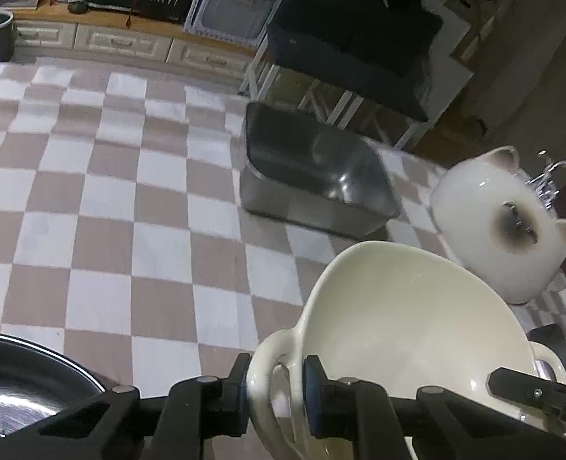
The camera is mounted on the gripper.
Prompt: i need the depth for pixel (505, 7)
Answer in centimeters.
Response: 164

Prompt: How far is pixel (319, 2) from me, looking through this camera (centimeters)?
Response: 155

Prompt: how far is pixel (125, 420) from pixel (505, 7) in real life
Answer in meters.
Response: 2.42

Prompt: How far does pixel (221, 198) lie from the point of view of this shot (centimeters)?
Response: 30

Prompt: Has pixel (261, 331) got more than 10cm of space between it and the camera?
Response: yes

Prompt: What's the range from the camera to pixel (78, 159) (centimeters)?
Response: 26

